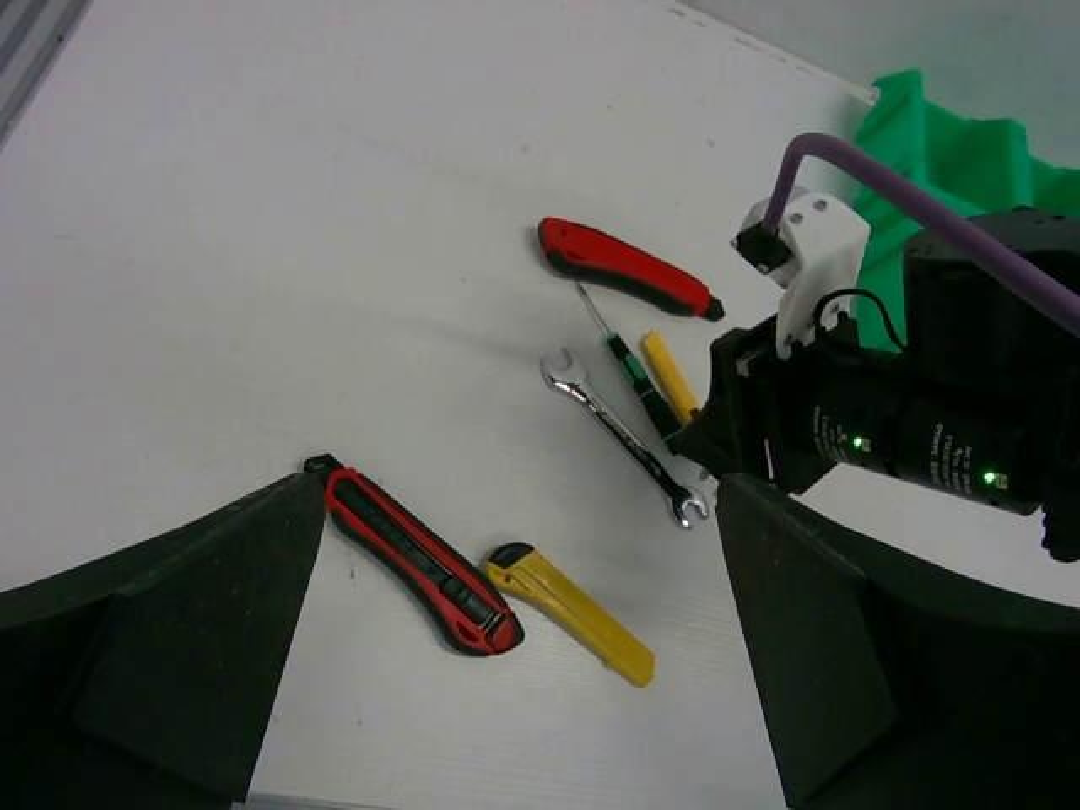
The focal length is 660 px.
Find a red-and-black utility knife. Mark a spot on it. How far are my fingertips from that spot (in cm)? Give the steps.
Where the fingertips would meet: at (518, 486), depth ≈ 14.9 cm
Red-and-black utility knife: at (478, 623), depth ≈ 36.8 cm
Forward = object depth - fingertip depth = 36.8 - 14.9 = 21.9 cm
Right of the fingertips ≈ -3.1 cm
Down from the fingertips ≈ 10.1 cm
Total distance = √(forward² + right² + down²) = √(21.9² + (-3.1)² + 10.1²) = 24.3 cm
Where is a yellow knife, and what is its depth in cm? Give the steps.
Location: (518, 569)
Opposite edges: (495, 551), (652, 677)
Span in pixels = √((652 - 495)² + (677 - 551)²) = 201 px
Real span ≈ 12.5 cm
Depth = focal length × real span / span in pixels = 660 × 12.5 / 201 = 41.0 cm
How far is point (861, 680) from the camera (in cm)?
8.4
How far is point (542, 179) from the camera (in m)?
0.504
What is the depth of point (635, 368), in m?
0.466
